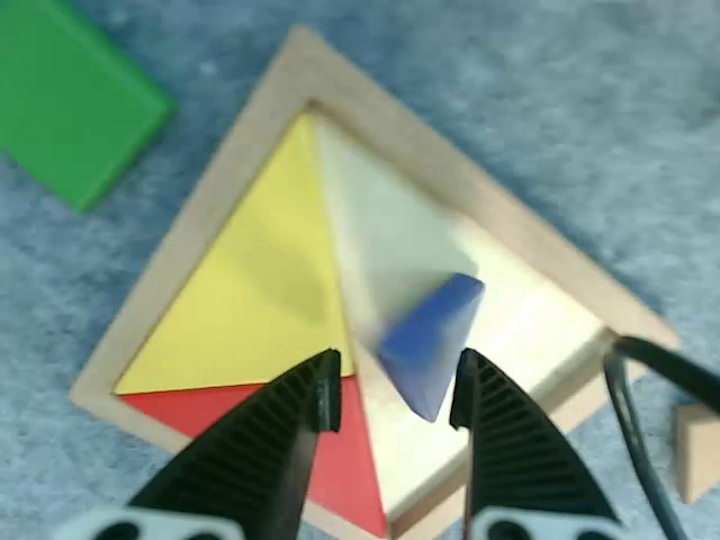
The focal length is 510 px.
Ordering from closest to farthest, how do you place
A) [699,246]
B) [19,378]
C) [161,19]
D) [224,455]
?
[224,455]
[161,19]
[699,246]
[19,378]

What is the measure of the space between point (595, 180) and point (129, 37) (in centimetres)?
11.2

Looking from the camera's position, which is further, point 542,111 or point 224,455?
point 542,111

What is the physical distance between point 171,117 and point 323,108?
3.6 cm

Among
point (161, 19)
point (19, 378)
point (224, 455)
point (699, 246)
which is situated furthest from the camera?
point (19, 378)

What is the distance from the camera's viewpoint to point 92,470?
0.169 meters

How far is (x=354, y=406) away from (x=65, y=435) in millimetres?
95

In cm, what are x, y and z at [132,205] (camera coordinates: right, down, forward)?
(-6.0, -1.6, 12.8)

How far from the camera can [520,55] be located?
11.2 cm

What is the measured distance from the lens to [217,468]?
0.085 meters

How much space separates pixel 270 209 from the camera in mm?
122

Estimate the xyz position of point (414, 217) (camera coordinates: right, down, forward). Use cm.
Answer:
(1.1, -1.3, 12.6)

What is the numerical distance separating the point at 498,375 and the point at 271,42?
3.45 inches

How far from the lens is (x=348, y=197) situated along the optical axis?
0.124 m

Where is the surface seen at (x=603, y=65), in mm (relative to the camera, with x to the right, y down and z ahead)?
(51, -45, 113)

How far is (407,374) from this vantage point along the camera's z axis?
0.126m

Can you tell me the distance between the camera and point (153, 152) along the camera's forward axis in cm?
12.2

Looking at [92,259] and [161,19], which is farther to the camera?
[92,259]

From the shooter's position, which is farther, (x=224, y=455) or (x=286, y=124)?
(x=286, y=124)

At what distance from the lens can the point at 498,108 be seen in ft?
0.384

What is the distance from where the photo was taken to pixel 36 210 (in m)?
0.129

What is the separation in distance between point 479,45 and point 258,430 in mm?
92

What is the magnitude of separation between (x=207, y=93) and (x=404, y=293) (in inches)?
2.69
